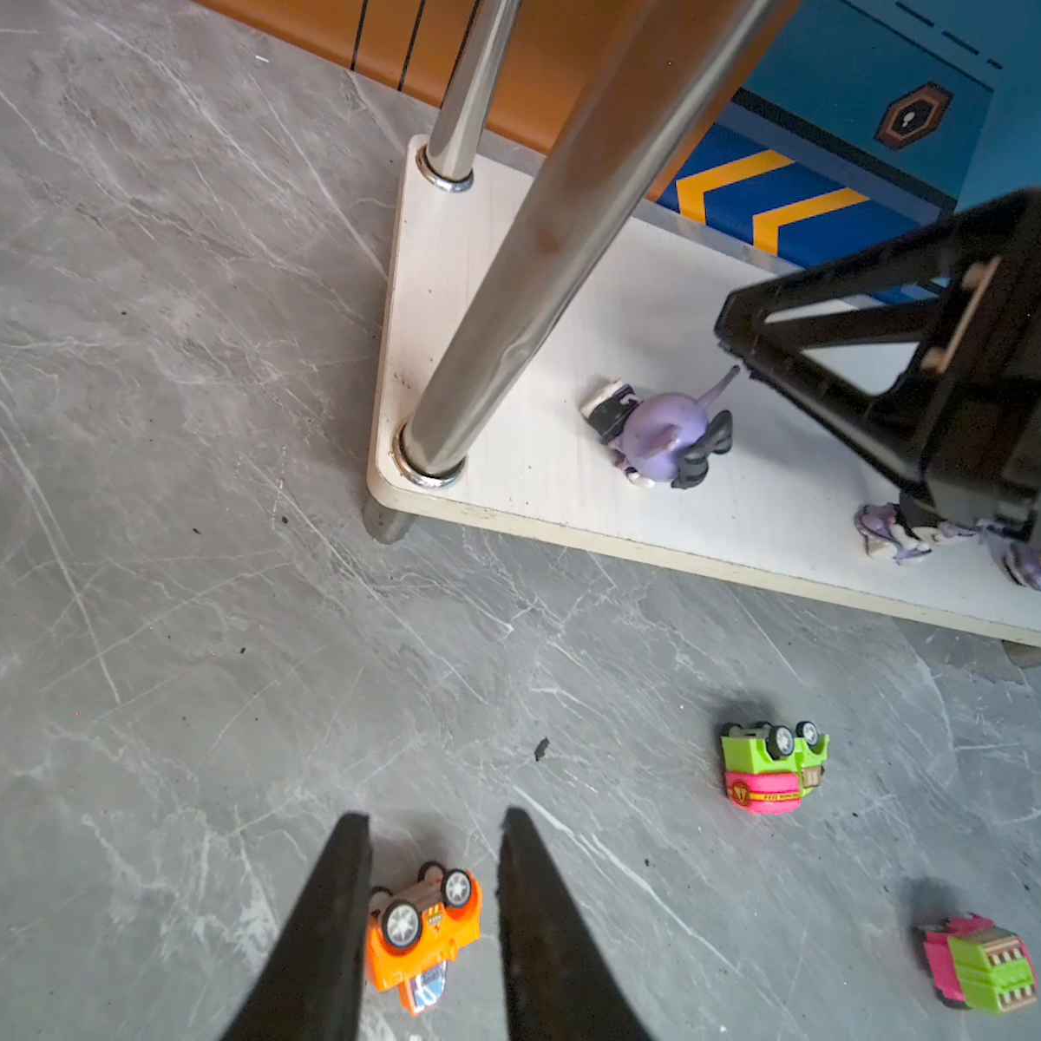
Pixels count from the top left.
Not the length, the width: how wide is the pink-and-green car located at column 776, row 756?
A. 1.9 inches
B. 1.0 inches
A.

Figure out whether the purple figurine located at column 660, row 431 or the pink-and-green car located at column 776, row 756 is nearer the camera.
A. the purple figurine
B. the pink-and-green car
A.

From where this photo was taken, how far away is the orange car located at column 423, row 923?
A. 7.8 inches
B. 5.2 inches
A.

